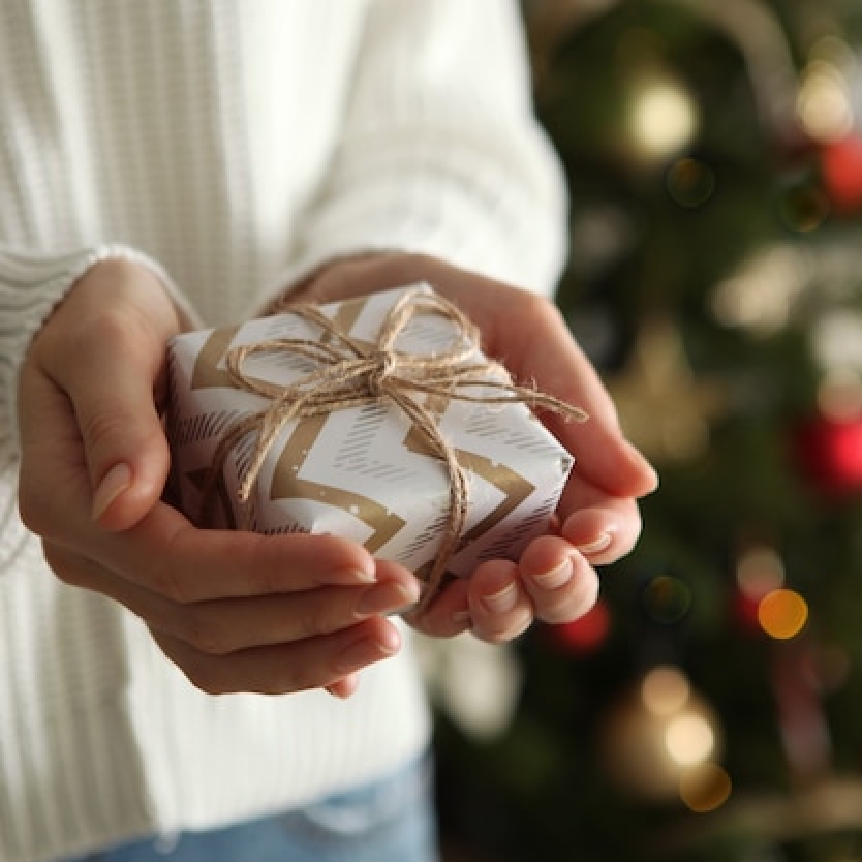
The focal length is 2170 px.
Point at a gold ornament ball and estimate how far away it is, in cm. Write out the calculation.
Position in the image: (658, 734)
Edges: (629, 792), (685, 676)
Size in pixels = √((685 - 629)² + (792 - 676)²) = 129 px
True size ≈ 7.5 cm
Distance from the camera = focal length · true size / size in pixels = 2170 · 7.5 / 129 = 126.2 cm
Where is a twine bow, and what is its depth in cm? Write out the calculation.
Position in the image: (377, 383)
Edges: (232, 383), (583, 412)
Size in pixels = √((583 - 232)² + (412 - 383)²) = 352 px
True size ≈ 10.2 cm
Distance from the camera = focal length · true size / size in pixels = 2170 · 10.2 / 352 = 62.9 cm
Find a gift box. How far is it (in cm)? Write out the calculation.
Position in the image: (362, 431)
Edges: (172, 393), (569, 472)
Size in pixels = √((569 - 172)² + (472 - 393)²) = 405 px
True size ≈ 11.5 cm
Distance from the camera = focal length · true size / size in pixels = 2170 · 11.5 / 405 = 61.6 cm
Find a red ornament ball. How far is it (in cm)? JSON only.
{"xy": [844, 453], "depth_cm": 126.5}
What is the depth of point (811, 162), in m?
1.249
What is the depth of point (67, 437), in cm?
58.9
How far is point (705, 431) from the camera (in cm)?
128.3
